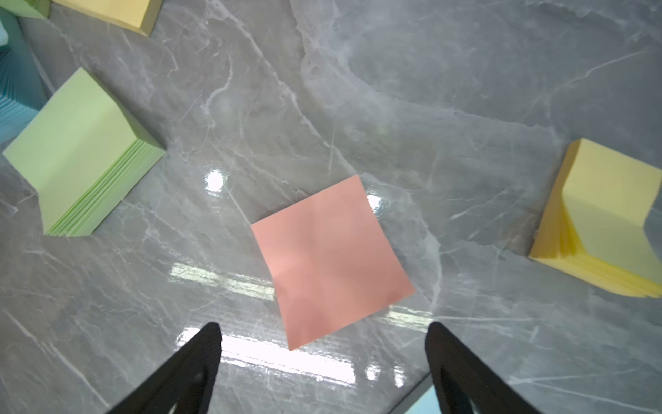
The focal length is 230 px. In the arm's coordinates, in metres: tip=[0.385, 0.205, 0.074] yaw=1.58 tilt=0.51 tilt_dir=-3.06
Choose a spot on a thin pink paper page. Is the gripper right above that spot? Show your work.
Thin pink paper page: at (339, 275)
Where the gripper would land: (328, 290)
Error right in the image ≈ 0.006 m
Error up in the image ≈ 0.009 m
Image right, in the arm's axes = (cos(yaw), sin(yaw)) = (cos(1.58), sin(1.58)) = (-0.009, 1.000)
Image up, in the arm's axes = (-sin(yaw), cos(yaw)) = (-1.000, -0.009)
Move = error right × image right + error up × image up = 0.006 × (-0.009, 1.000) + 0.009 × (-1.000, -0.009) = (-0.009, 0.006) m
Target = tip + move = (0.385, 0.205) + (-0.009, 0.006) = (0.376, 0.211) m
Length of the move = √((-0.009)² + 0.006²) = 0.011 m
Lined up (within 0.02 m)? 0.011 < 0.02, so yes
